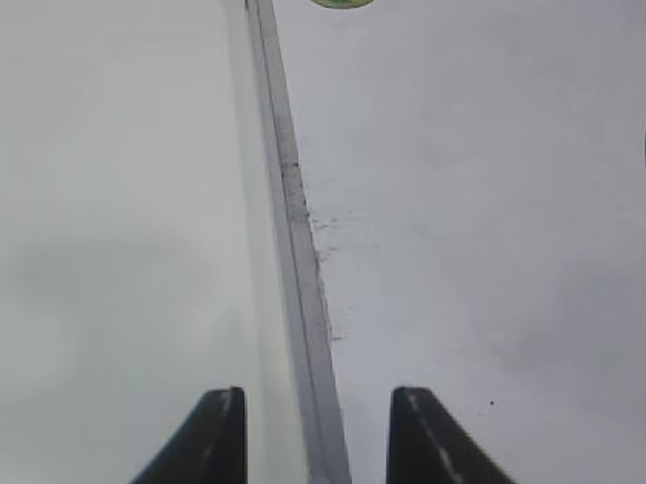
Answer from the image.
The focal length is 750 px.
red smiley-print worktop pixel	Red smiley-print worktop not found.
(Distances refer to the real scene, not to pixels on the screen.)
the point at x=589, y=85 → the point at x=619, y=117 length	31 mm.
measured depth of the worktop near x=28, y=208	411 mm.
